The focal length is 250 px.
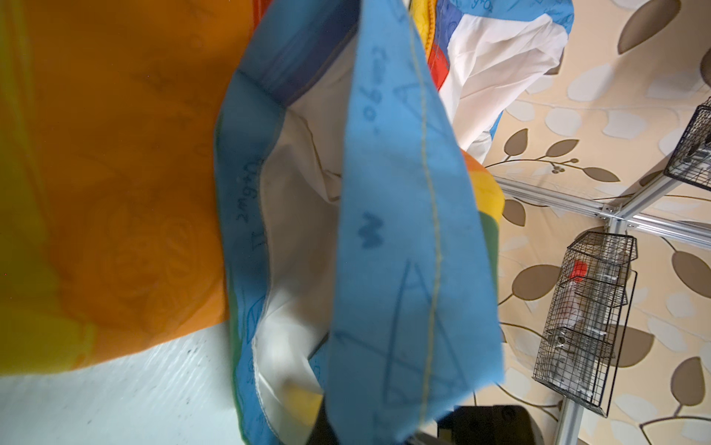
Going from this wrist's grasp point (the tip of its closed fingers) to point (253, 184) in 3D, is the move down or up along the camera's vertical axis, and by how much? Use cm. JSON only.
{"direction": "up", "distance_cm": 6.6}

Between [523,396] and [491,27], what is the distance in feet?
2.588

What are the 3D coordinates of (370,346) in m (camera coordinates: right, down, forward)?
(0.004, 0.028, 0.059)

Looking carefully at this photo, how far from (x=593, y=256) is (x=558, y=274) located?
0.091 meters

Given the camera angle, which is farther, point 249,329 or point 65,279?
point 249,329

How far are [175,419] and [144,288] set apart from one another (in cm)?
8.6

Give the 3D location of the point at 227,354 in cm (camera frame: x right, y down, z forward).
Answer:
(-7.3, 7.0, 14.1)

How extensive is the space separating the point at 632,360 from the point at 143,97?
0.979 meters

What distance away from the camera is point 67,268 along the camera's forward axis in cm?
6.7

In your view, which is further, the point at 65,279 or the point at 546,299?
the point at 546,299

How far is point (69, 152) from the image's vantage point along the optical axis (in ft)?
0.210

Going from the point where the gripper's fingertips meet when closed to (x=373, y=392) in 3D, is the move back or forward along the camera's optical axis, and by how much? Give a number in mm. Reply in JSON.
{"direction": "back", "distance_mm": 37}

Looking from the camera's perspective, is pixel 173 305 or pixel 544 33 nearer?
pixel 173 305

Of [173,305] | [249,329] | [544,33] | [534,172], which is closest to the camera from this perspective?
[173,305]

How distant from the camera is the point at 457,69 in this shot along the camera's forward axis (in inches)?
9.58

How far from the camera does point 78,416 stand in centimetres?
8.9

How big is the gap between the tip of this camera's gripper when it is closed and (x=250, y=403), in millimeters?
84

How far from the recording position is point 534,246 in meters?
0.771

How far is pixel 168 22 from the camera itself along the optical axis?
0.238 ft

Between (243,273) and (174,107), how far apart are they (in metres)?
0.065

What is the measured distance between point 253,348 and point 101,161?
3.97 inches

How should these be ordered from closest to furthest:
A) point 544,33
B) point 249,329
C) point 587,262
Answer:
point 249,329 → point 544,33 → point 587,262

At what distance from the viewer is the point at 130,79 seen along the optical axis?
0.229 ft

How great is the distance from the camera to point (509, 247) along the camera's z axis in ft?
2.597

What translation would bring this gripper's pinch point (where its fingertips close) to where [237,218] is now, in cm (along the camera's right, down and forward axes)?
(-5.0, -5.2, 1.2)

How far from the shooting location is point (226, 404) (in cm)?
15.3

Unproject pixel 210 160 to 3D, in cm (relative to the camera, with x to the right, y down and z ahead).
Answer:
(-5.6, -2.2, 9.5)
